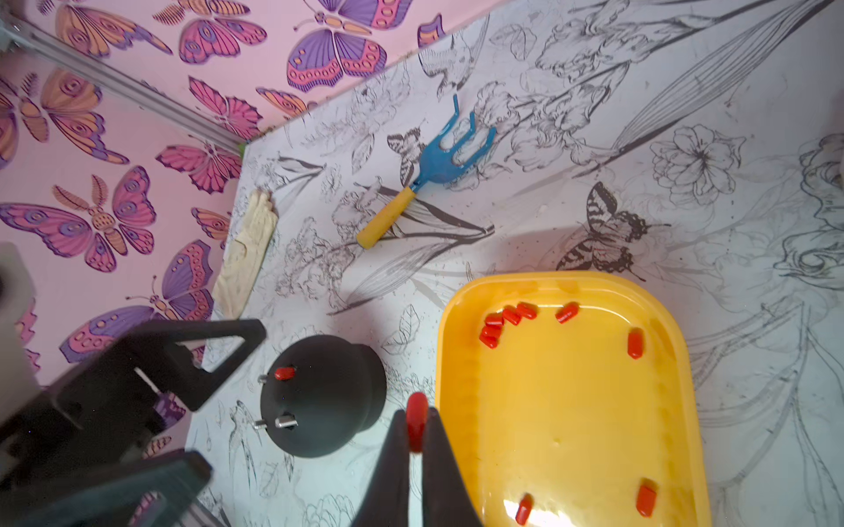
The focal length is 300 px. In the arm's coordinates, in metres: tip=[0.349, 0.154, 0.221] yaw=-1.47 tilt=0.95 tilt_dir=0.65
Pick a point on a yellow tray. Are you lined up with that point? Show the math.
Yellow tray: pixel (570, 411)
Where the gripper would land if lowered straight down: (557, 385)
Gap right in the image ≈ 0.007 m
Gap up in the image ≈ -0.019 m
Image right, in the arm's axes = (cos(yaw), sin(yaw)) = (cos(-1.47), sin(-1.47)) = (0.101, -0.995)
Image up, in the arm's axes = (-sin(yaw), cos(yaw)) = (0.995, 0.101)
Move = gap right × image right + gap up × image up = 0.007 × (0.101, -0.995) + (-0.019) × (0.995, 0.101) = (-0.018, -0.009) m
Target = tip + move = (0.349, 0.154) + (-0.018, -0.009) = (0.331, 0.145) m
Length of the move = √((-0.018)² + (-0.009)²) = 0.02012 m
Lined up (within 0.02 m)? 0.02012 ≥ 0.02, so no
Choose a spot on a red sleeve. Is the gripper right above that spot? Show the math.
Red sleeve: pixel (285, 373)
Where the gripper would land if lowered straight down: (557, 385)
Gap right in the image ≈ -0.220 m
Gap up in the image ≈ 0.004 m
Image right, in the arm's axes = (cos(yaw), sin(yaw)) = (cos(-1.47), sin(-1.47)) = (0.101, -0.995)
Image up, in the arm's axes = (-sin(yaw), cos(yaw)) = (0.995, 0.101)
Move = gap right × image right + gap up × image up = -0.220 × (0.101, -0.995) + 0.004 × (0.995, 0.101) = (-0.018, 0.219) m
Target = tip + move = (0.349, 0.154) + (-0.018, 0.219) = (0.331, 0.373) m
Length of the move = √((-0.018)² + 0.219²) = 0.220 m
Lined up (within 0.02 m)? 0.220 ≥ 0.02, so no
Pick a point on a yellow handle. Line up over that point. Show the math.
Yellow handle: pixel (387, 218)
Where the gripper would land if lowered straight down: (557, 385)
Gap right in the image ≈ -0.180 m
Gap up in the image ≈ 0.184 m
Image right, in the arm's axes = (cos(yaw), sin(yaw)) = (cos(-1.47), sin(-1.47)) = (0.101, -0.995)
Image up, in the arm's axes = (-sin(yaw), cos(yaw)) = (0.995, 0.101)
Move = gap right × image right + gap up × image up = -0.180 × (0.101, -0.995) + 0.184 × (0.995, 0.101) = (0.165, 0.198) m
Target = tip + move = (0.349, 0.154) + (0.165, 0.198) = (0.514, 0.352) m
Length of the move = √(0.165² + 0.198²) = 0.258 m
Lined up already (within 0.02 m)? 0.258 ≥ 0.02, so no
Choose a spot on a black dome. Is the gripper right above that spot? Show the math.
Black dome: pixel (319, 397)
Where the gripper would land if lowered straight down: (557, 385)
Gap right in the image ≈ -0.195 m
Gap up in the image ≈ -0.016 m
Image right, in the arm's axes = (cos(yaw), sin(yaw)) = (cos(-1.47), sin(-1.47)) = (0.101, -0.995)
Image up, in the arm's axes = (-sin(yaw), cos(yaw)) = (0.995, 0.101)
Move = gap right × image right + gap up × image up = -0.195 × (0.101, -0.995) + (-0.016) × (0.995, 0.101) = (-0.036, 0.192) m
Target = tip + move = (0.349, 0.154) + (-0.036, 0.192) = (0.313, 0.346) m
Length of the move = √((-0.036)² + 0.192²) = 0.195 m
Lined up (within 0.02 m)? 0.195 ≥ 0.02, so no
